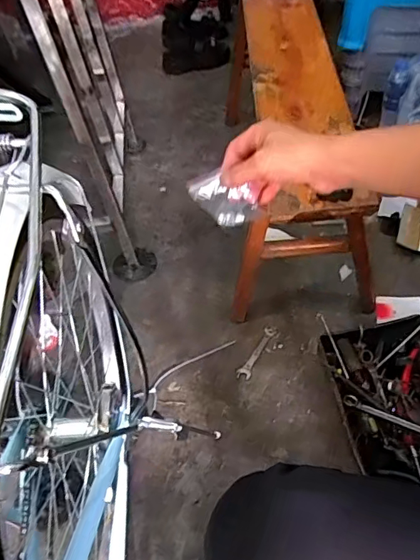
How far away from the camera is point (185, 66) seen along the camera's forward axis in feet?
6.315

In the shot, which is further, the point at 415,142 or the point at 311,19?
the point at 311,19

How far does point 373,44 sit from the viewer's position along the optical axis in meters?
1.443

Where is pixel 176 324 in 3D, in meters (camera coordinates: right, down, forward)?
(-0.073, 0.107, 1.099)

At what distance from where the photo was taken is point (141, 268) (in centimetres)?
123.3

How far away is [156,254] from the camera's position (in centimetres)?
127.1

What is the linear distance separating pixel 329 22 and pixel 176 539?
2.205 meters

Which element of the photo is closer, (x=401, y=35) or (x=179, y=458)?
(x=179, y=458)

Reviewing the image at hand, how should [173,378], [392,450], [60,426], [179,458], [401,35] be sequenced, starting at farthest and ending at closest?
1. [401,35]
2. [173,378]
3. [179,458]
4. [392,450]
5. [60,426]

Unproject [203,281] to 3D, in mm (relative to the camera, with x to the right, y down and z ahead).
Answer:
(-13, 12, 1185)

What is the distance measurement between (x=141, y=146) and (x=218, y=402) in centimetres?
91.9

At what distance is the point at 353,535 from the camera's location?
27.5cm

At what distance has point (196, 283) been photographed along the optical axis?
1185 millimetres

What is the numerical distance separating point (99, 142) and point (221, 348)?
0.567 metres

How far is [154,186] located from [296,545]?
50.54 inches

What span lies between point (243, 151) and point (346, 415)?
0.467m

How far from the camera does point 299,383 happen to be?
94.8cm

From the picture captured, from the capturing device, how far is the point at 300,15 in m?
1.144

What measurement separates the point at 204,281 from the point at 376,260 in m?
0.414

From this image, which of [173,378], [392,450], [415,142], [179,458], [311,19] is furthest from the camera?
[311,19]

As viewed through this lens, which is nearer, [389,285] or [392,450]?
[392,450]

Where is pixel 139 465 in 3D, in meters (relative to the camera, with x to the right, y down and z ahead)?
(-0.130, 0.347, 0.873)

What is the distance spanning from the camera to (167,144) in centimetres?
162.3
